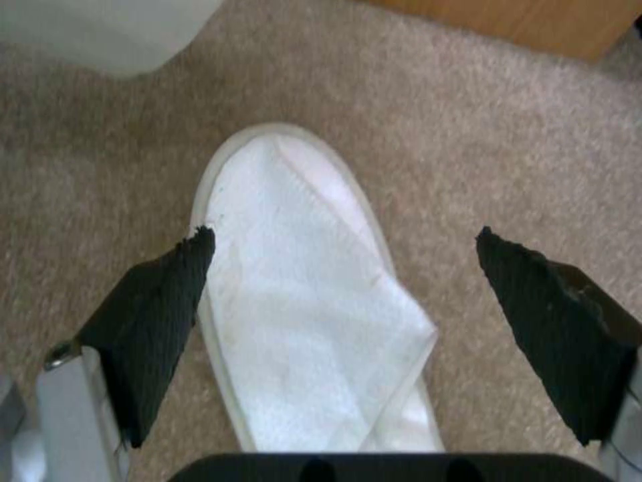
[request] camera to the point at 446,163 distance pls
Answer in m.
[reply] 0.262
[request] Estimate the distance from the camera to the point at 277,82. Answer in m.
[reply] 0.250
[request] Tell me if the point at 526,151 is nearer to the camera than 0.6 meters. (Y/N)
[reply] Y.
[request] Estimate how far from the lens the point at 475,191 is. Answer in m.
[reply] 0.260
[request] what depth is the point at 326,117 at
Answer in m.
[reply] 0.250
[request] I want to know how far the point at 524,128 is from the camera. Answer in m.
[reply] 0.295
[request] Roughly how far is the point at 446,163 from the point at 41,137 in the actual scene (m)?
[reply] 0.276
